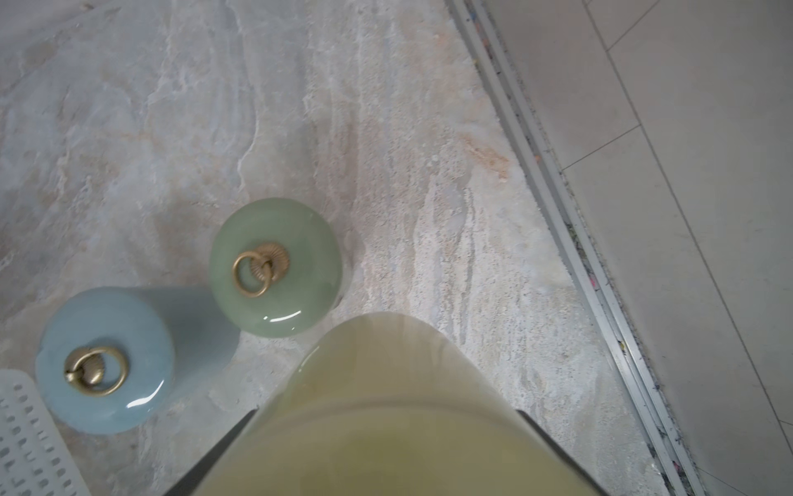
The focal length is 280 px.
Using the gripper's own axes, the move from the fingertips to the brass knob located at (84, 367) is 6.6 in left, 1.2 in down and 1.9 in forward.
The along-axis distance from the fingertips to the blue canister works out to 2.3 in.
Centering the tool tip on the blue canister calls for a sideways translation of 5.7 in left.
